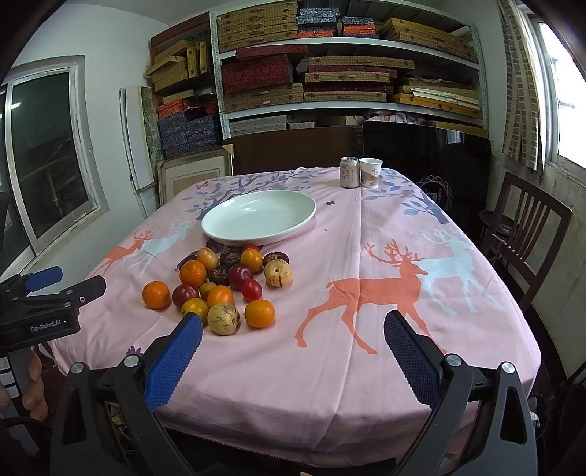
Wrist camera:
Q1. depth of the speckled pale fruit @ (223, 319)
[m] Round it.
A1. about 0.24 m

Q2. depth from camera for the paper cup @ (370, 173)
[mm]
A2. about 620 mm

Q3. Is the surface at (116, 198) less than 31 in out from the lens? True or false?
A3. false

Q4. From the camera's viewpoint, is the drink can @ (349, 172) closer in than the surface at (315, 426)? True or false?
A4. false

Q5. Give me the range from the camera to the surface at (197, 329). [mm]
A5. about 101 mm

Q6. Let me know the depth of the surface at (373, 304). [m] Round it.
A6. about 0.27 m

